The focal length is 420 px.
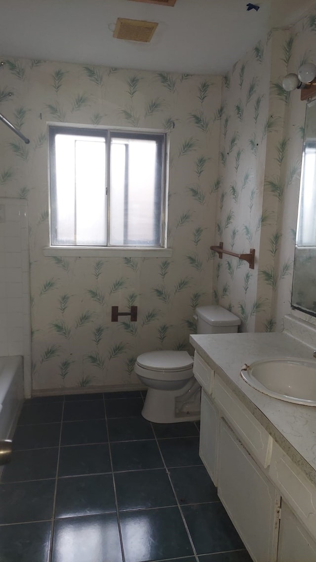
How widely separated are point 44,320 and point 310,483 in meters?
2.36

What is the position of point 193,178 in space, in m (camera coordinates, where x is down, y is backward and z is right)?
(-0.77, -3.16, 0.27)

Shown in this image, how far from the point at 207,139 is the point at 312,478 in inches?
102

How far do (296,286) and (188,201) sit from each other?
1.29 meters

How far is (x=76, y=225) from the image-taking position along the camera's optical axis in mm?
3119

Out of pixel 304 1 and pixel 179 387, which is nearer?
pixel 304 1

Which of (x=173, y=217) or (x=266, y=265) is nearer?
(x=266, y=265)

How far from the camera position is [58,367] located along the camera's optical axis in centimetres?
317

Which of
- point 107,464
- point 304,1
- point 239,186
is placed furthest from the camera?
point 239,186

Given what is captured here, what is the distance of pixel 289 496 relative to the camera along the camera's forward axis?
3.94 feet

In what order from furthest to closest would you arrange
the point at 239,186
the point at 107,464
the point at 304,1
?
the point at 239,186, the point at 107,464, the point at 304,1

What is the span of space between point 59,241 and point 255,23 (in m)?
1.86

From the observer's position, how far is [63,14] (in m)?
2.14

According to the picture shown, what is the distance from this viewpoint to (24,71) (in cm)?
281

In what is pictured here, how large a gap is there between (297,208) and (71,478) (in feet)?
6.01

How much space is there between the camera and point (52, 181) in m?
3.05

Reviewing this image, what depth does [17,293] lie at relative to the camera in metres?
3.01

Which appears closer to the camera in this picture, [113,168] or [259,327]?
[259,327]

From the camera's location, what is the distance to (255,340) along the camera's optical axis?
208 centimetres

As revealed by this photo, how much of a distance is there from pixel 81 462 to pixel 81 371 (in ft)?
3.06

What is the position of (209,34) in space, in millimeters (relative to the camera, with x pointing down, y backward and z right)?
(-1370, -2338, 284)

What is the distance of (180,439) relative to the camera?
2605 millimetres

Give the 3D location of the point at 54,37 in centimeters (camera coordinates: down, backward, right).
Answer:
(-140, -243, -60)
